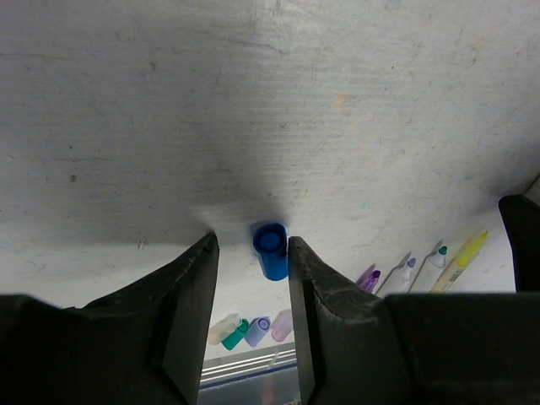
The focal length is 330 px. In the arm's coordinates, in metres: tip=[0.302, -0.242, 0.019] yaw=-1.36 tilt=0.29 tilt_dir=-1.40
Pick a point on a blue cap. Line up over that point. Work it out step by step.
Blue cap: at (271, 236)
Going straight down, the gripper lands at: (251, 242)
Offset right in the picture ≈ 0.009 m
Offset up in the picture ≈ 0.002 m
Picture right, in the arm's axes = (cos(yaw), sin(yaw)) = (cos(-1.36), sin(-1.36)) = (0.209, -0.978)
Picture up, in the arm's axes = (-sin(yaw), cos(yaw)) = (0.978, 0.209)
Move = offset right × picture right + offset up × picture up = 0.009 × (0.209, -0.978) + 0.002 × (0.978, 0.209) = (0.004, -0.008) m
Goal = tip + move = (0.302, -0.242) + (0.004, -0.008) = (0.306, -0.250) m
Distance to move = √(0.004² + (-0.008)²) = 0.009 m
Lined up already (within 0.02 m)? 0.009 < 0.02, so yes
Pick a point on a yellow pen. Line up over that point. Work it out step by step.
Yellow pen: at (471, 249)
Going straight down, the gripper lands at: (251, 242)
Offset right in the picture ≈ 0.158 m
Offset up in the picture ≈ -0.076 m
Picture right, in the arm's axes = (cos(yaw), sin(yaw)) = (cos(-1.36), sin(-1.36)) = (0.209, -0.978)
Picture up, in the arm's axes = (-sin(yaw), cos(yaw)) = (0.978, 0.209)
Move = offset right × picture right + offset up × picture up = 0.158 × (0.209, -0.978) + (-0.076) × (0.978, 0.209) = (-0.041, -0.170) m
Goal = tip + move = (0.302, -0.242) + (-0.041, -0.170) = (0.261, -0.412) m
Distance to move = √((-0.041)² + (-0.170)²) = 0.175 m
Lined up already (within 0.02 m)? 0.175 ≥ 0.02, so no
